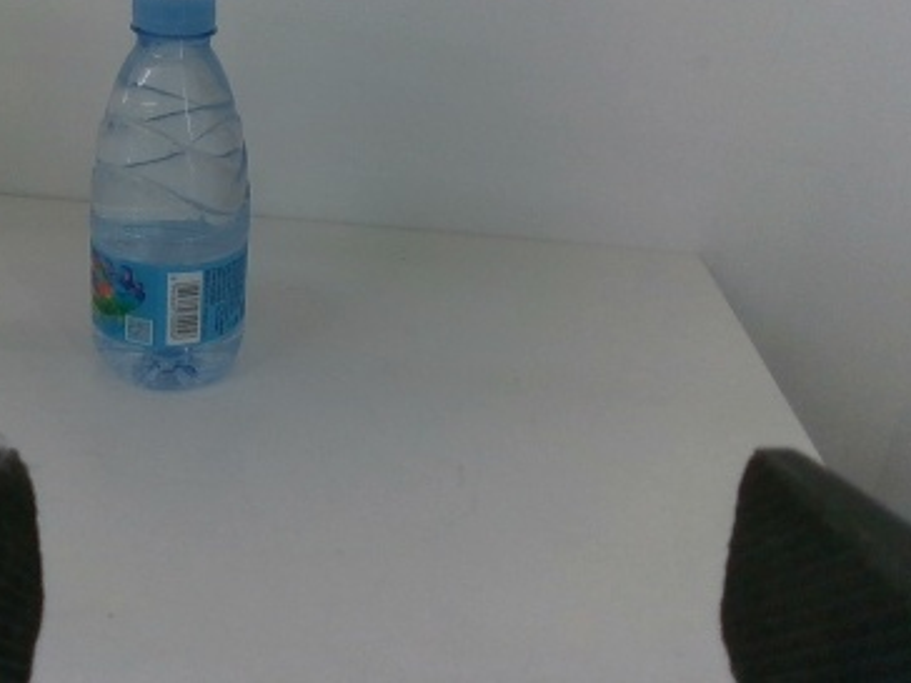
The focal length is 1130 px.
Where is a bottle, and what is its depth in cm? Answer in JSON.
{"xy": [171, 148], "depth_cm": 43.9}
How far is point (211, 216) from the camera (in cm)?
45.5
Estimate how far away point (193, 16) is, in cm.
42.6
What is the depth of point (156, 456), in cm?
43.6
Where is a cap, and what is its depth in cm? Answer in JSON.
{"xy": [171, 6], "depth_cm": 42.3}
